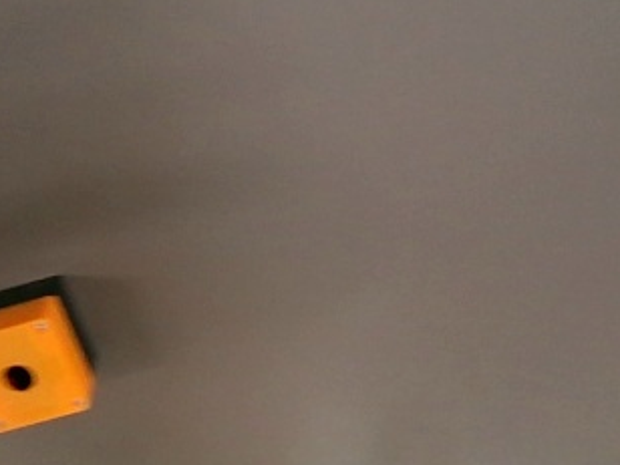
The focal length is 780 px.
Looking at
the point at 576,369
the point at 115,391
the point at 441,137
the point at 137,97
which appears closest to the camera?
the point at 137,97

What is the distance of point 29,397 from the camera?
1.715ft

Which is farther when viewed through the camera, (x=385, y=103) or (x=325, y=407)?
(x=325, y=407)

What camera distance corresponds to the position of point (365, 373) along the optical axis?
2.058 ft

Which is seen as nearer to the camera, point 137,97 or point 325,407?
point 137,97

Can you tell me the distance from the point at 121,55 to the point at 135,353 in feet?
0.752

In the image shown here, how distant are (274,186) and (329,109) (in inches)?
2.57

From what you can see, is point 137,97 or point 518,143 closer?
point 137,97

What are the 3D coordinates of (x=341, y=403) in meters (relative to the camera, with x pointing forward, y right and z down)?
(0.637, 0.024, 0.139)

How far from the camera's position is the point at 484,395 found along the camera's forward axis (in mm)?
652

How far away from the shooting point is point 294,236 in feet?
1.867

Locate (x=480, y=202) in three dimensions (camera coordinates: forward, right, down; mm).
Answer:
(577, 122, -22)

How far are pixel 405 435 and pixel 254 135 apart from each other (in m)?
0.293

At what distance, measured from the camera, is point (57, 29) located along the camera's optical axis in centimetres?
48.5

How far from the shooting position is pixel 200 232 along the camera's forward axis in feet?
1.828

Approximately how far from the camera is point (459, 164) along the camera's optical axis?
56.3cm

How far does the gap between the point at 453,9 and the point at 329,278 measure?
0.209m

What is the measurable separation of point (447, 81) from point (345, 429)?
0.296m

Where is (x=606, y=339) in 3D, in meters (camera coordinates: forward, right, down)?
(0.644, 0.236, 0.086)

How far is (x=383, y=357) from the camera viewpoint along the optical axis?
2.044 ft

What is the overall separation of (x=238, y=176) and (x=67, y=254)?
13.7 centimetres

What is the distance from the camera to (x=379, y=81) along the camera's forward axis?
53.0 centimetres

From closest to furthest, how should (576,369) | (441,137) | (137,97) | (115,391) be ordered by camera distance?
(137,97), (441,137), (115,391), (576,369)
